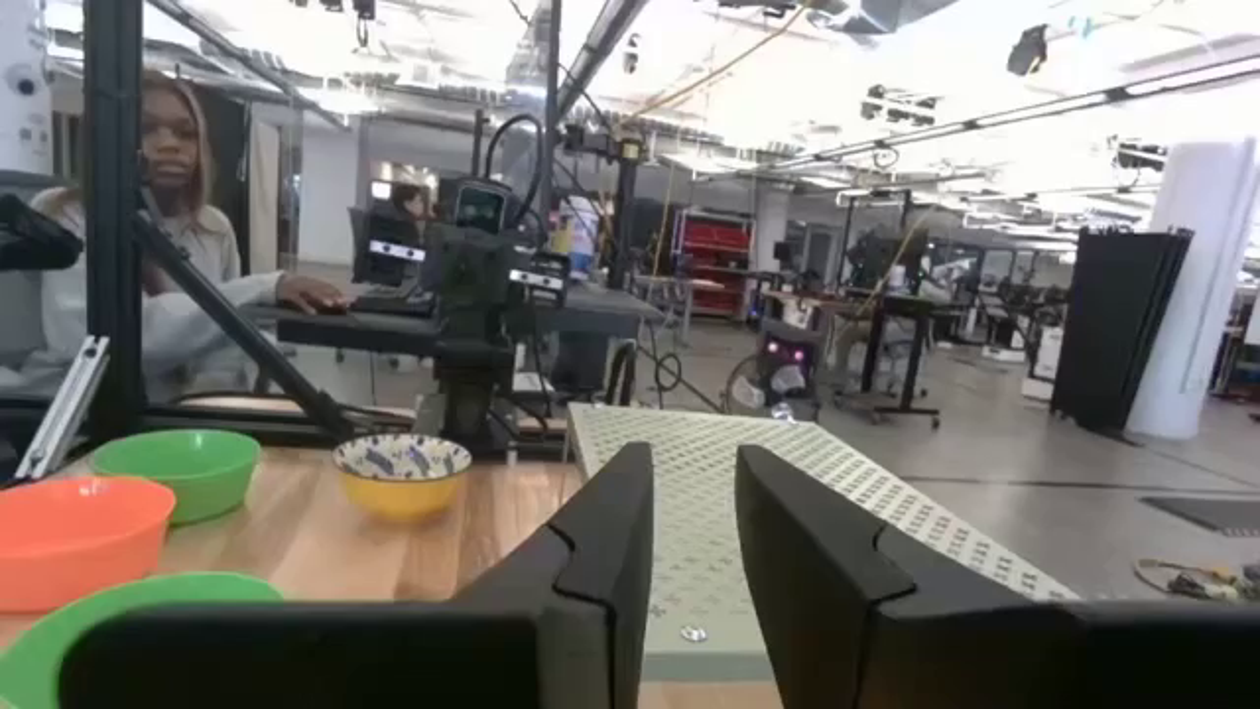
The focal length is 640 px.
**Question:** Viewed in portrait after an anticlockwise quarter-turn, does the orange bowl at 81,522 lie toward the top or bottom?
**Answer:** bottom

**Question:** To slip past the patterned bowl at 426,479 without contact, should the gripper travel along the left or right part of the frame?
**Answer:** right

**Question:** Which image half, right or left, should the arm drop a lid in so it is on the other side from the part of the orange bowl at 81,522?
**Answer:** right

